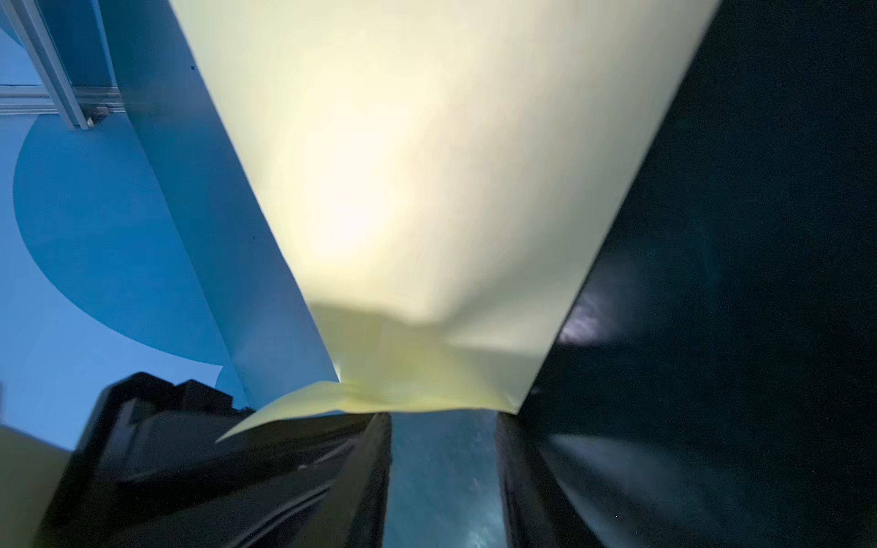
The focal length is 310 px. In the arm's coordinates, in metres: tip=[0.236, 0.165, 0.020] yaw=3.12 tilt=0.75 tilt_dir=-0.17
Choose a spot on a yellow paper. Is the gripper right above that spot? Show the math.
Yellow paper: at (440, 134)
Going straight down, the gripper lands at: (458, 407)
Error right in the image ≈ 0.008 m, after correcting for the viewing angle (in raw pixels, the point is left of the landing spot)
Error up in the image ≈ 0.080 m
Image right, in the arm's axes = (cos(yaw), sin(yaw)) = (cos(3.12), sin(3.12)) = (-1.000, 0.022)
Image up, in the arm's axes = (-sin(yaw), cos(yaw)) = (-0.022, -1.000)
Move = error right × image right + error up × image up = 0.008 × (-1.000, 0.022) + 0.080 × (-0.022, -1.000) = (-0.010, -0.080) m
Target = tip + move = (0.236, 0.165) + (-0.010, -0.080) = (0.226, 0.085) m
Length of the move = √((-0.010)² + (-0.080)²) = 0.081 m
Lined up (within 0.02 m)? 0.081 ≥ 0.02, so no
